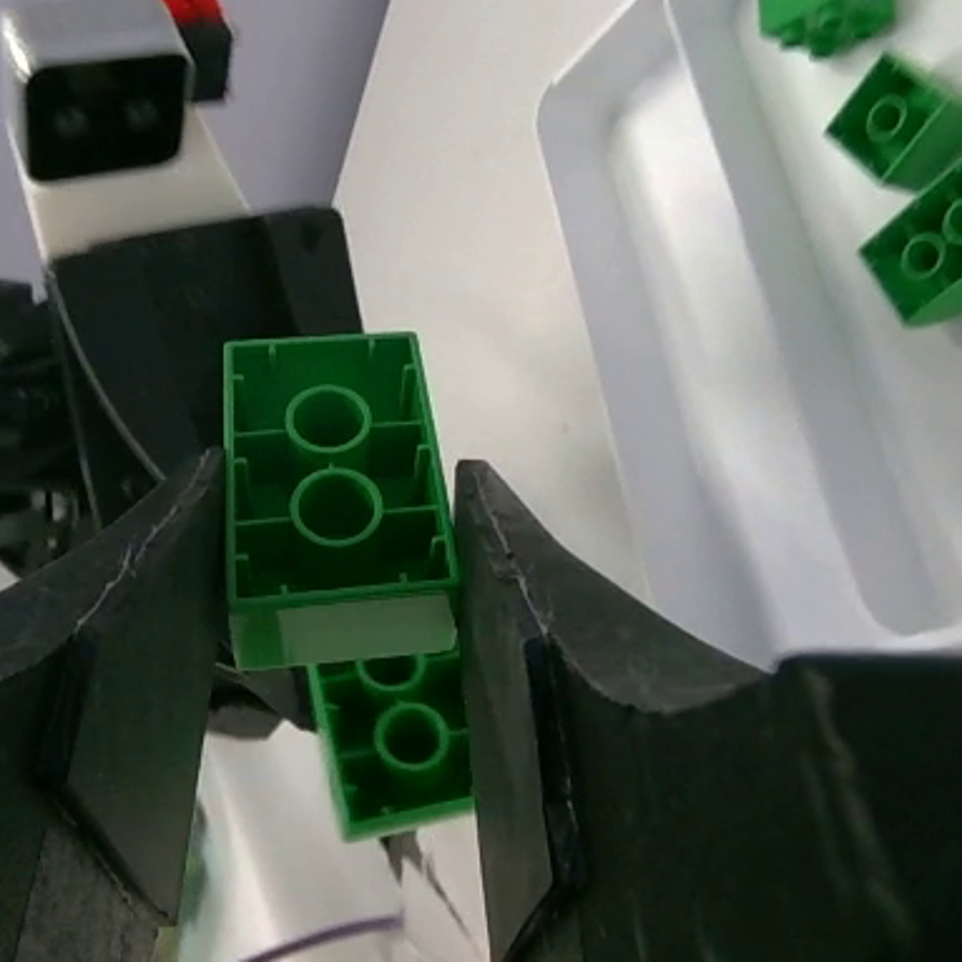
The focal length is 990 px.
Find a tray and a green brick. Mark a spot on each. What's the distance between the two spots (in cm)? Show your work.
Tray: pixel (847, 478), depth ≈ 31.2 cm
Green brick: pixel (340, 536), depth ≈ 14.9 cm
Offset across the image ≈ 15.5 cm
Depth offset = 31.2 − 14.9 = 16.3 cm
Total distance = √(offset across the image² + depth offset²) = √(15.5² + 16.3²) = 22.5 cm
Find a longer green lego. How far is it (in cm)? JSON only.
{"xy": [390, 717], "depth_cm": 17.6}
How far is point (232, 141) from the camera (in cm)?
74.8
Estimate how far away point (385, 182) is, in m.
0.680
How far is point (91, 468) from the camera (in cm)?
24.7
